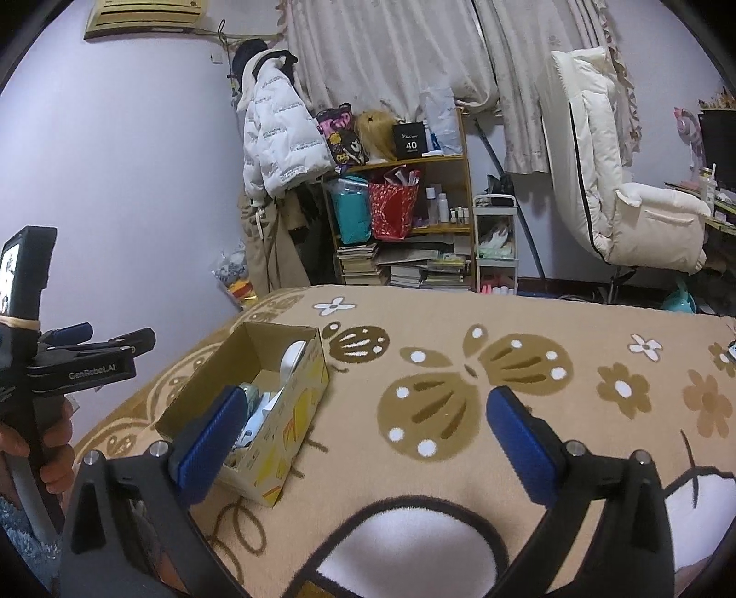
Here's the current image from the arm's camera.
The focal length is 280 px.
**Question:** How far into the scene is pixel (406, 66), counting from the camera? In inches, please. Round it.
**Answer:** about 39 inches

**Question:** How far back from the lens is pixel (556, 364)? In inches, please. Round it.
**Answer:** about 15 inches

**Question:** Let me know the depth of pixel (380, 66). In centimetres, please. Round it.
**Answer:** about 106 centimetres

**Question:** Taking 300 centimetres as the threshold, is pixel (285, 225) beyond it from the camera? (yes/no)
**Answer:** no

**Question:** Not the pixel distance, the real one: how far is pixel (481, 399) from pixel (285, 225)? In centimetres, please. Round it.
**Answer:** about 127 centimetres

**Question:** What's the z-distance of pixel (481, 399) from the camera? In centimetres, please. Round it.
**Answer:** about 37 centimetres

